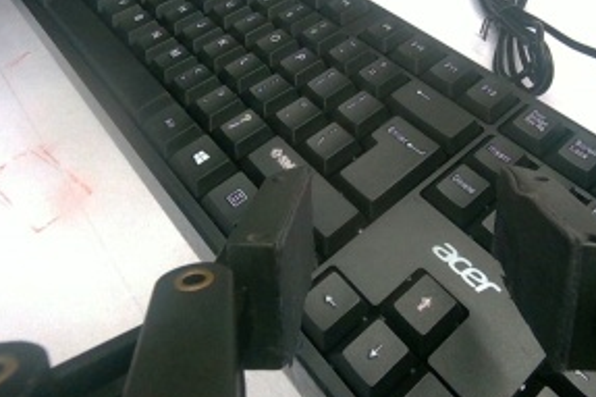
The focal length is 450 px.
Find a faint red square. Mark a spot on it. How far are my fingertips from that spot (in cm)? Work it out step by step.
Where the fingertips would meet: pixel (400, 202), depth: about 11.2 cm
Faint red square: pixel (30, 183), depth: about 18.0 cm
Forward = object depth - fingertip depth = 18.0 - 11.2 = 6.8 cm
Right of the fingertips: about -14.4 cm
Down from the fingertips: about -0.3 cm
Straight-line distance = sqrt(forward^2 + right^2 + down^2) = sqrt(6.8^2 + (-14.4)^2 + (-0.3)^2) = 15.9 cm
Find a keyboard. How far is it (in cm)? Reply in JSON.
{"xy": [256, 75], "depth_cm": 18.6}
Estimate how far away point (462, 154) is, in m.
0.159
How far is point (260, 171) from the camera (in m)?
0.156
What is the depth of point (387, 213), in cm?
14.8
